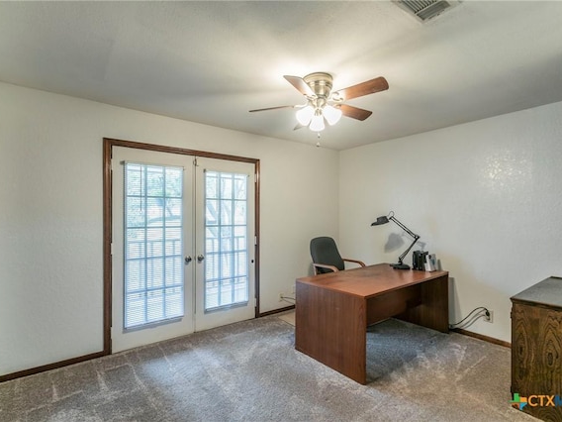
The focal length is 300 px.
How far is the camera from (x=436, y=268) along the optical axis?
3481 mm

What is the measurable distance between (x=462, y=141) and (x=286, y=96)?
2.17 meters

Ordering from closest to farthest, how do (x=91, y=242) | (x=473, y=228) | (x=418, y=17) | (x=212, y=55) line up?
(x=418, y=17) → (x=212, y=55) → (x=91, y=242) → (x=473, y=228)

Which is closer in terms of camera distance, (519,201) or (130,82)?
(130,82)

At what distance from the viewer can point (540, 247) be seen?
2.89 metres

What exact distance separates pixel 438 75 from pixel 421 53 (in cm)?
41

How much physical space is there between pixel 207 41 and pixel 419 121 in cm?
250

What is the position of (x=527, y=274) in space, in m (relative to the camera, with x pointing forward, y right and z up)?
(2.97, 2.42, -0.63)

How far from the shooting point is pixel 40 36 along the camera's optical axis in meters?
1.73

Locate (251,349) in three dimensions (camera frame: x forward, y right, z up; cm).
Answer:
(297, -29, -137)

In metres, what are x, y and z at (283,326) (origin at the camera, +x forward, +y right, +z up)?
(3.59, 0.03, -1.38)

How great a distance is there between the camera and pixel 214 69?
7.01 ft

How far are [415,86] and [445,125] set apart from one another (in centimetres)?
132

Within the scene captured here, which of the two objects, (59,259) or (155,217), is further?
(155,217)

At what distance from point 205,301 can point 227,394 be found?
1328 mm

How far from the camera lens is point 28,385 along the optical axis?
2.30 metres

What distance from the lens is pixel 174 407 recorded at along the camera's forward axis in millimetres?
2076

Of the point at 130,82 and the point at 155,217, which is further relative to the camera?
the point at 155,217

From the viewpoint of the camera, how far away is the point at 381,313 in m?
2.89

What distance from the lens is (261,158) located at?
393cm

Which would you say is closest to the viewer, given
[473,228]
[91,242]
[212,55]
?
[212,55]

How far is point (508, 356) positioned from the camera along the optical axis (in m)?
2.84

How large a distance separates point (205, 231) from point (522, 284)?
3324 mm
